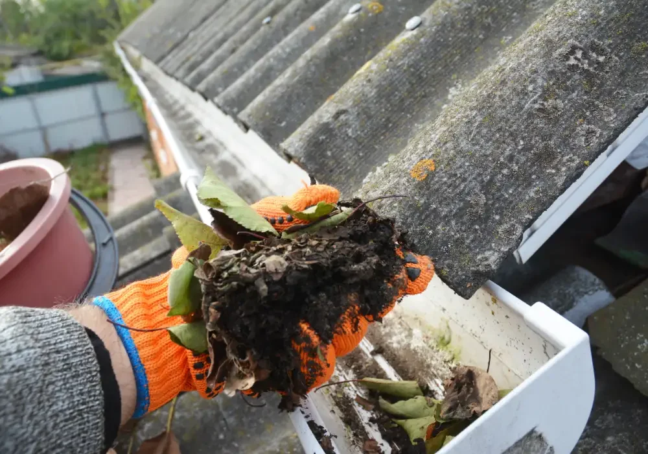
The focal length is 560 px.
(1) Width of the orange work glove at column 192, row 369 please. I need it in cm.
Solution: 10.2 cm.
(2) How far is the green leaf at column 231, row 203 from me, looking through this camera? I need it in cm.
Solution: 36.0 cm.
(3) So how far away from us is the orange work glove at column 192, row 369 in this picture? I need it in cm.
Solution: 36.1 cm.
